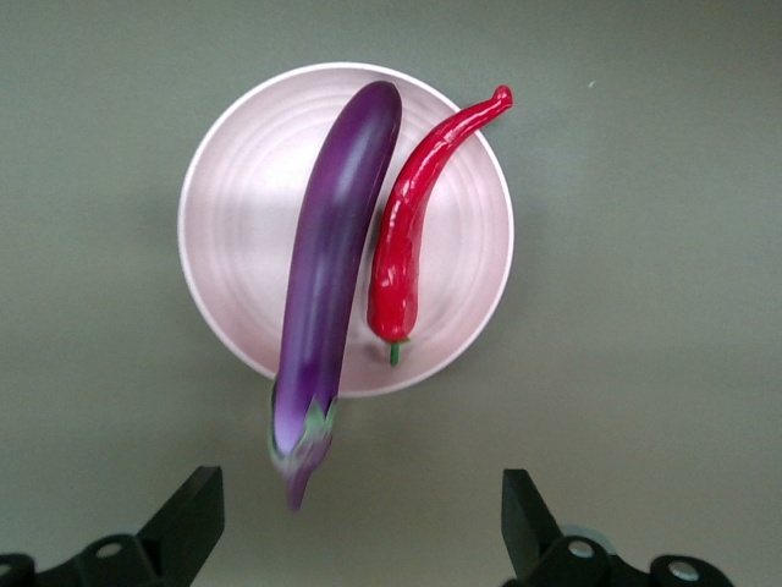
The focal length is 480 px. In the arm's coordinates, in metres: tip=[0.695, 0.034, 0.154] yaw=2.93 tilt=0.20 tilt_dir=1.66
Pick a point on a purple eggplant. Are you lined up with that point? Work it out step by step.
Purple eggplant: at (354, 158)
Spot straight below the gripper: (365, 328)
Error right in the image ≈ -0.002 m
Error up in the image ≈ 0.108 m
Image right, in the arm's axes = (cos(yaw), sin(yaw)) = (cos(2.93), sin(2.93)) = (-0.978, 0.210)
Image up, in the arm's axes = (-sin(yaw), cos(yaw)) = (-0.210, -0.978)
Move = error right · image right + error up · image up = -0.002 · (-0.978, 0.210) + 0.108 · (-0.210, -0.978) = (-0.021, -0.106) m
New position = tip + move = (0.695, 0.034) + (-0.021, -0.106) = (0.674, -0.072) m
Length of the move = √((-0.021)² + (-0.106)²) = 0.108 m
Lined up (within 0.02 m)? 0.108 ≥ 0.02, so no
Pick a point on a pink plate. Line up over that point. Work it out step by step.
Pink plate: at (251, 165)
Spot straight below the gripper: (365, 328)
Error right in the image ≈ -0.064 m
Error up in the image ≈ 0.106 m
Image right, in the arm's axes = (cos(yaw), sin(yaw)) = (cos(2.93), sin(2.93)) = (-0.978, 0.210)
Image up, in the arm's axes = (-sin(yaw), cos(yaw)) = (-0.210, -0.978)
Move = error right · image right + error up · image up = -0.064 · (-0.978, 0.210) + 0.106 · (-0.210, -0.978) = (0.040, -0.117) m
New position = tip + move = (0.695, 0.034) + (0.040, -0.117) = (0.735, -0.083) m
Length of the move = √(0.040² + (-0.117)²) = 0.124 m
Already lined up (within 0.02 m)? 0.124 ≥ 0.02, so no
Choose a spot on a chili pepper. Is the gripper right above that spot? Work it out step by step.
Chili pepper: at (392, 312)
Spot straight below the gripper: (365, 328)
Error right in the image ≈ 0.018 m
Error up in the image ≈ 0.016 m
Image right, in the arm's axes = (cos(yaw), sin(yaw)) = (cos(2.93), sin(2.93)) = (-0.978, 0.210)
Image up, in the arm's axes = (-sin(yaw), cos(yaw)) = (-0.210, -0.978)
Move = error right · image right + error up · image up = 0.018 · (-0.978, 0.210) + 0.016 · (-0.210, -0.978) = (-0.021, -0.012) m
New position = tip + move = (0.695, 0.034) + (-0.021, -0.012) = (0.674, 0.022) m
Length of the move = √((-0.021)² + (-0.012)²) = 0.024 m
Lined up (within 0.02 m)? 0.024 ≥ 0.02, so no
